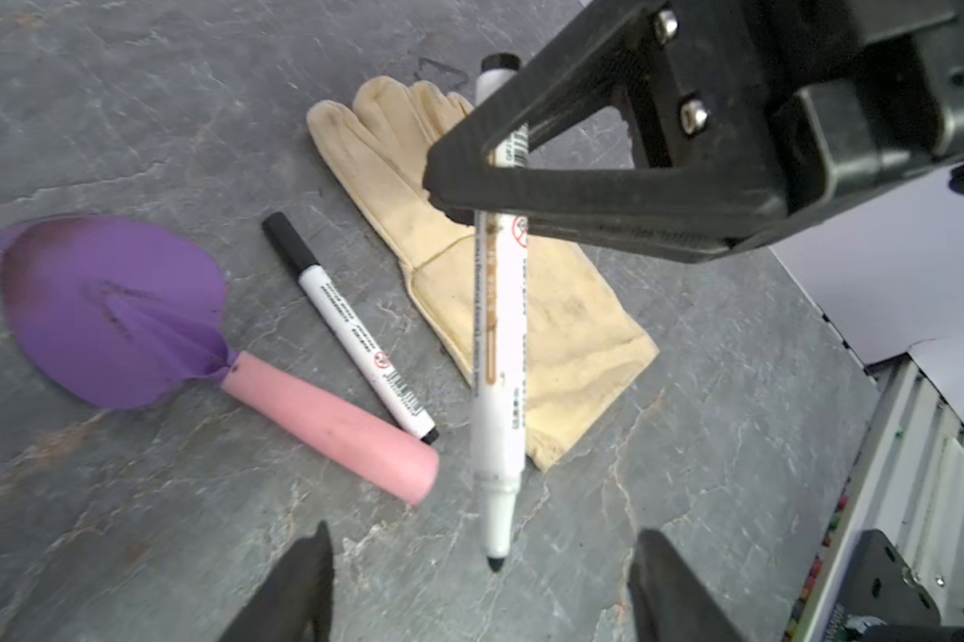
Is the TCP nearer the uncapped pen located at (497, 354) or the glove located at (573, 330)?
the uncapped pen
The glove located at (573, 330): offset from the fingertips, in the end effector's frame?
right 7.0 cm, down 10.4 cm and forward 22.8 cm
